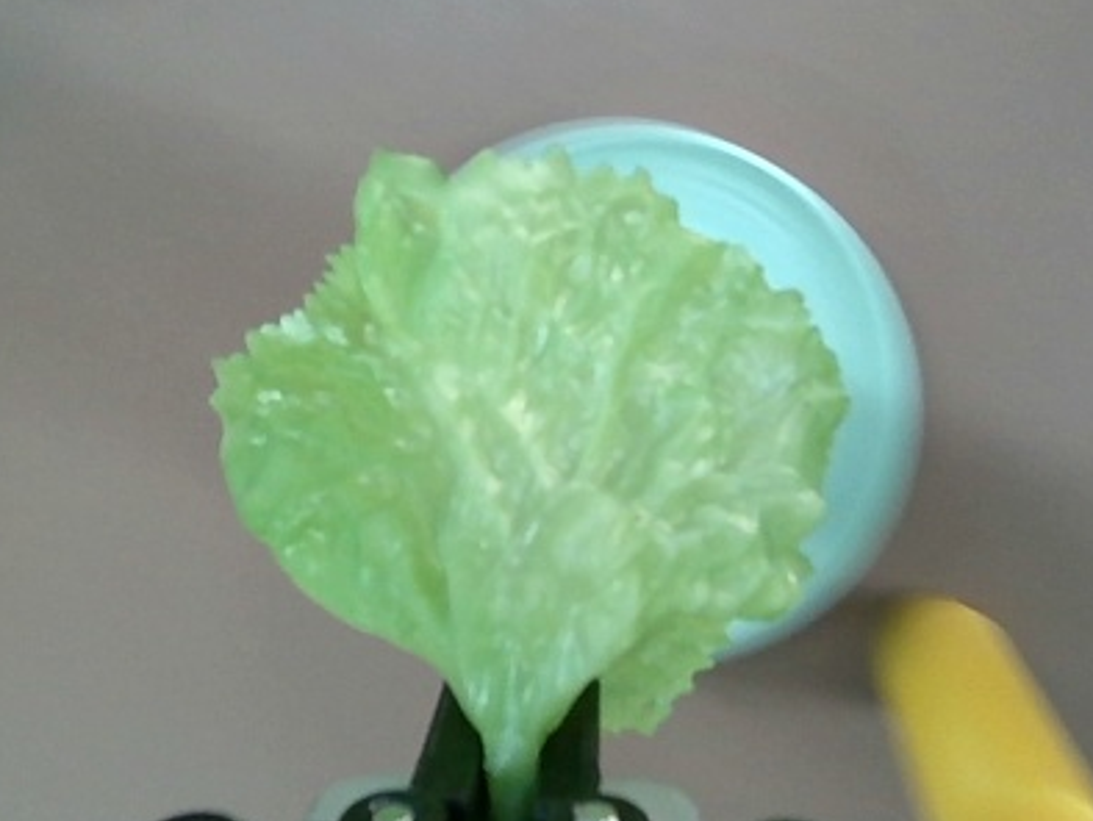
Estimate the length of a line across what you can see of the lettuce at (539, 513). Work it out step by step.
Actual size ≈ 8.1 cm
Opposite edges: (306, 302), (707, 665)
Size in the image = √((707 - 306)² + (665 - 302)²) = 541 px
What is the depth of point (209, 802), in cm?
47.8
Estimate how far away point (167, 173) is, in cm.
43.4
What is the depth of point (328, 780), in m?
0.467
